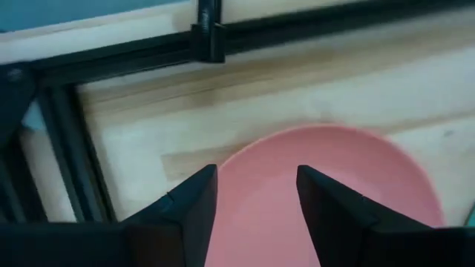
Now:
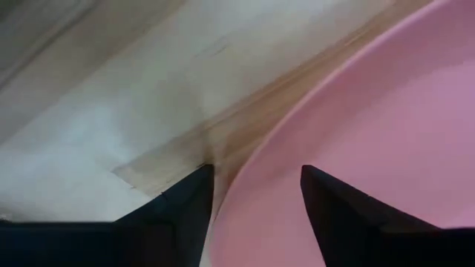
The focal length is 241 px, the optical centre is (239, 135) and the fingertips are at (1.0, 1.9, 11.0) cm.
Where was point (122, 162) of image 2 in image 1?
[168, 153]
